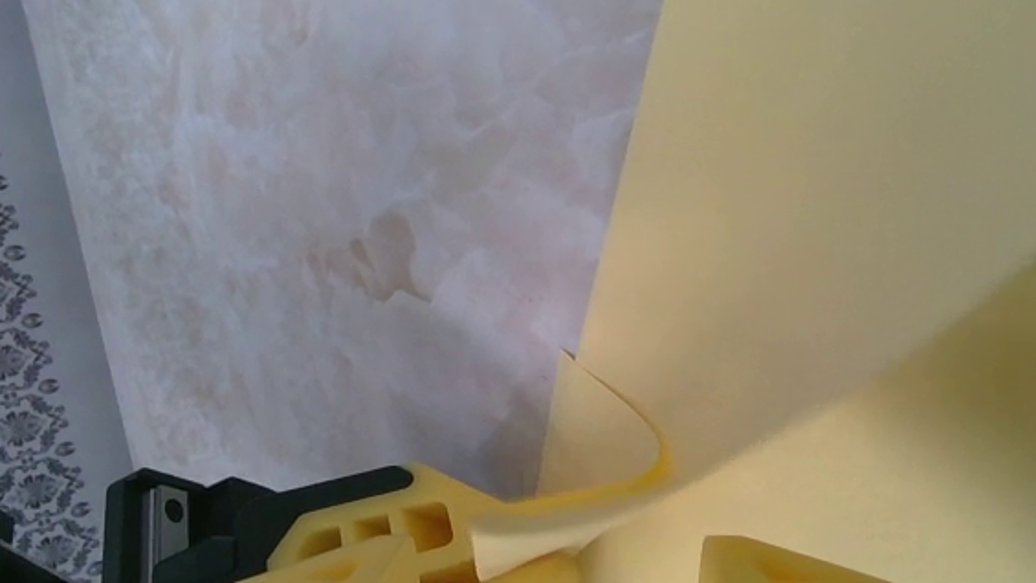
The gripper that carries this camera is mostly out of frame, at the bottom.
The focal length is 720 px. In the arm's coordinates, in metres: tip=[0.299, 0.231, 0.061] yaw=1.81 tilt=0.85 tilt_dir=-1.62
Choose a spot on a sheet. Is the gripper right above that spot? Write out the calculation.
Sheet: at (849, 217)
Going straight down, the gripper lands at: (774, 451)
Offset right in the image: about 0.010 m
Offset up in the image: about 0.043 m
Image right, in the arm's axes = (cos(yaw), sin(yaw)) = (cos(1.81), sin(1.81)) = (-0.237, 0.972)
Image up, in the arm's axes = (-sin(yaw), cos(yaw)) = (-0.972, -0.237)
Move = offset right * image right + offset up * image up = 0.010 * (-0.237, 0.972) + 0.043 * (-0.972, -0.237) = (-0.044, 0.000) m
Goal = tip + move = (0.299, 0.231) + (-0.044, 0.000) = (0.255, 0.231) m
Length of the move = sqrt((-0.044)^2 + 0.000^2) = 0.044 m
Lined up (within 0.02 m)? 0.044 >= 0.02, so no
